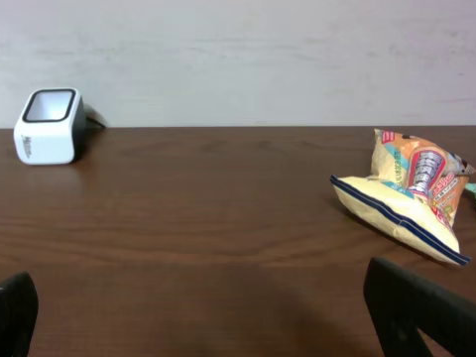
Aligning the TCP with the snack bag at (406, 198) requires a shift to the right.
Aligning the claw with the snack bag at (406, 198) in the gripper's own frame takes 214 mm to the right and 82 mm down.
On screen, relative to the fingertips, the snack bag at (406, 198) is higher.
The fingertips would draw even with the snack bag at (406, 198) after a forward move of 214 mm.
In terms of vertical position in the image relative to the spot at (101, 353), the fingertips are further up.
